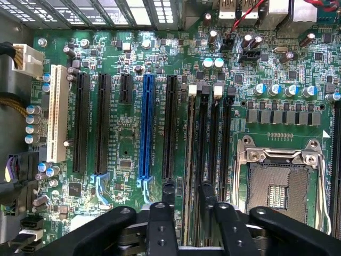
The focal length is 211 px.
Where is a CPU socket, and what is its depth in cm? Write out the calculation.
Position in the image: (277, 186)
Edges: (233, 176), (324, 185)
Span in pixels = √((324 − 233)² + (185 − 176)²) = 91 px
Actual span ≈ 7.4 cm
Distance from the camera = focal length × actual span ÷ span in pixels = 211 × 7.4 ÷ 91 = 17.2 cm
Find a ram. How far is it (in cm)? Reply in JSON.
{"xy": [190, 160], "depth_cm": 18.4}
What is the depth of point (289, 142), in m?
0.18
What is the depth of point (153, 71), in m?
0.19
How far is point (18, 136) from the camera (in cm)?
19.2
